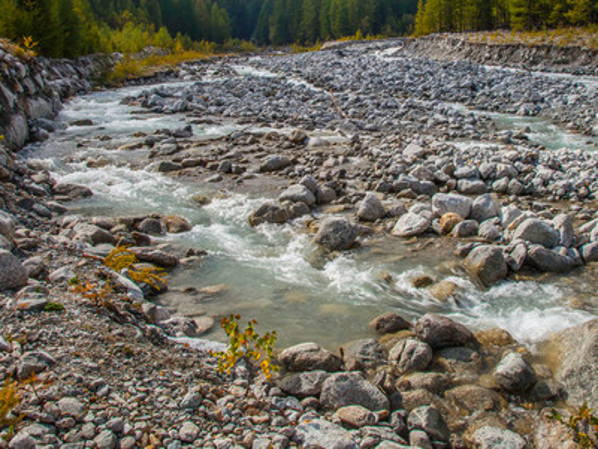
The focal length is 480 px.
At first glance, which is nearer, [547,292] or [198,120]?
[547,292]

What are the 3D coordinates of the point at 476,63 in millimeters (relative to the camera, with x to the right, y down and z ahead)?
(13949, -12637, 36690)

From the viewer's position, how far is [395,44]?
238 feet

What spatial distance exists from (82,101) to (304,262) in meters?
21.4

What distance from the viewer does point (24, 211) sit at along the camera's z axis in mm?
8749

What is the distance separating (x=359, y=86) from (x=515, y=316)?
71.6 feet

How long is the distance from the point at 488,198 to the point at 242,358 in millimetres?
6218

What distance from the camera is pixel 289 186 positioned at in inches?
454

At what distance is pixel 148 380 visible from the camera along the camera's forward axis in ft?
13.5

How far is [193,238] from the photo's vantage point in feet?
29.1

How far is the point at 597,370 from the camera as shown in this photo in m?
4.45

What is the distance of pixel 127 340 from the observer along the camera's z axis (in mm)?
4702

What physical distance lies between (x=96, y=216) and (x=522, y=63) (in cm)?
3313

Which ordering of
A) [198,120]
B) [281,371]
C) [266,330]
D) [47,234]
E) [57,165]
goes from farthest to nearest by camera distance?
[198,120] → [57,165] → [47,234] → [266,330] → [281,371]

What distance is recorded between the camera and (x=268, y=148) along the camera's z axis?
48.2 ft

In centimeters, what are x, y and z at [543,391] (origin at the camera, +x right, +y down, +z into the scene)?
(242, 165, 457)

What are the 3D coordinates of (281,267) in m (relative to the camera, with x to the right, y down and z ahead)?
(-0.26, 0.68, 7.69)

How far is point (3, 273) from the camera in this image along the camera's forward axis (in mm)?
5198

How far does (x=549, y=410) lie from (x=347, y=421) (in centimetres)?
194

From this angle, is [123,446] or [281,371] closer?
[123,446]

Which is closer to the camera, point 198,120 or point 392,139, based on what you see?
point 392,139

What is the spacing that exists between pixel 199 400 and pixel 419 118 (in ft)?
50.5

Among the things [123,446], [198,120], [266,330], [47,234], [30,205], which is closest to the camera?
[123,446]
